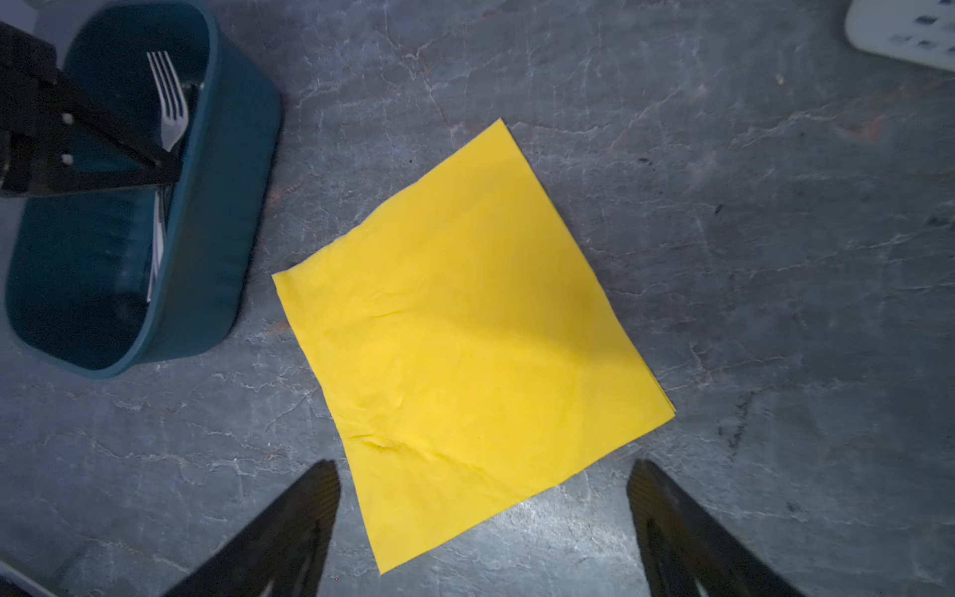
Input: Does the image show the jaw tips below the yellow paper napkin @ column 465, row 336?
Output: yes
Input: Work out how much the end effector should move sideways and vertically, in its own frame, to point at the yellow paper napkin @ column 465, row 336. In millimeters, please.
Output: left 8 millimeters, down 35 millimeters
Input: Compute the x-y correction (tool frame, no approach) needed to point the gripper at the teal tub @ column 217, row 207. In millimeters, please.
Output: left 179 millimeters, up 30 millimeters
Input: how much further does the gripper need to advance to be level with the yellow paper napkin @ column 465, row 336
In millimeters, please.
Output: 117 millimeters
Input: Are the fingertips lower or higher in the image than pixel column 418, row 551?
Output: higher
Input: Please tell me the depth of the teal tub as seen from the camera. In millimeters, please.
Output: 230 millimeters
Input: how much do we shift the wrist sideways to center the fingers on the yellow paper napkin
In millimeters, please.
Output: left 8 millimeters
